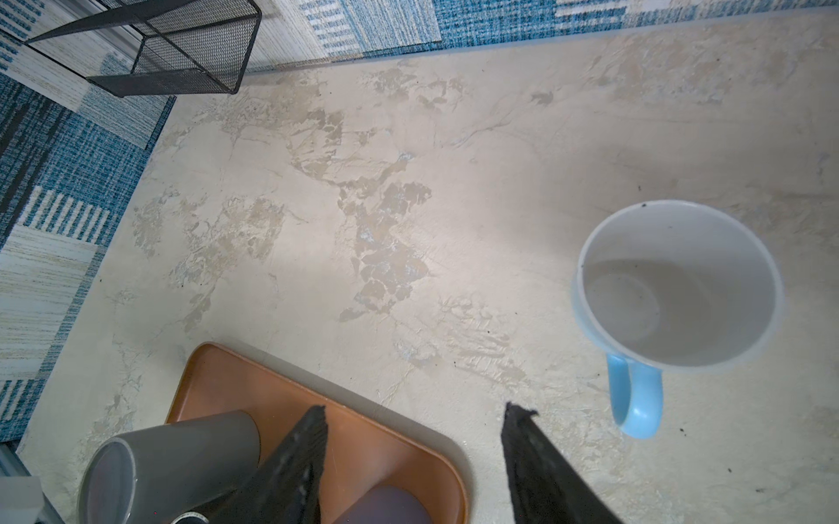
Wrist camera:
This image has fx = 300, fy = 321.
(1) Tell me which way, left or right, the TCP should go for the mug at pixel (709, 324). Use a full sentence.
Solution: Compared with the jaws, the mug at pixel (709, 324) is off to the right.
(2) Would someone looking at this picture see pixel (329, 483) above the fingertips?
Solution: No.
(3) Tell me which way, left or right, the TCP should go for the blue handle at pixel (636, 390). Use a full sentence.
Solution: Compared with the jaws, the blue handle at pixel (636, 390) is off to the right.
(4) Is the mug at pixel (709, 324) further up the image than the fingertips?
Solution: Yes.
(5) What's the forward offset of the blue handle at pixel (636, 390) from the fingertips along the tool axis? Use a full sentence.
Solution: Measured along the approach axis, the fingertips are short of the blue handle at pixel (636, 390) by 4.4cm.
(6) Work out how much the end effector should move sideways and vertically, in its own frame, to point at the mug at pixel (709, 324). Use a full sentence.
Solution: It's 17.4cm to the right and 2.3cm down in the gripper's frame.
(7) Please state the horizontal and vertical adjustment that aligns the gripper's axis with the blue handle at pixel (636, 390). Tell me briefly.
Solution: Shift 11.5cm to the right and 3.7cm down.
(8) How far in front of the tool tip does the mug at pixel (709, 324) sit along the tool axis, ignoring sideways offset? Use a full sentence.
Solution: Depth-wise, along the approach, the mug at pixel (709, 324) lies in front of the fingers by 7.4cm.
